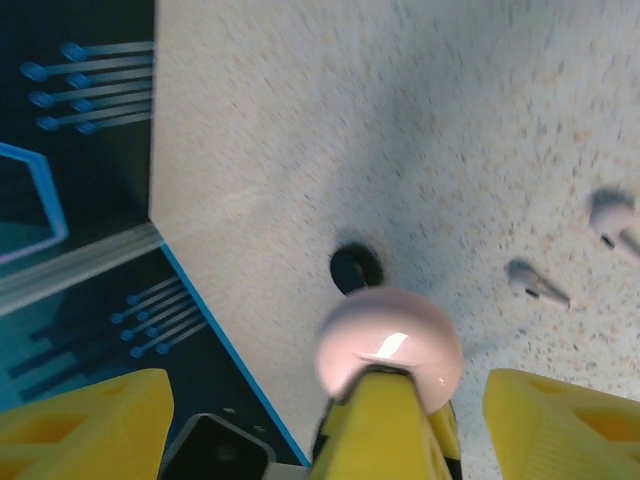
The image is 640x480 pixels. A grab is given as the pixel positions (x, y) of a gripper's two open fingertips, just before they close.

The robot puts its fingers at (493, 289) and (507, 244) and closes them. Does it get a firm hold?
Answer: No

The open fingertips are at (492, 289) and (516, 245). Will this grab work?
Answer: No

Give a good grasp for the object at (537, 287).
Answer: [[533, 308], [551, 262]]

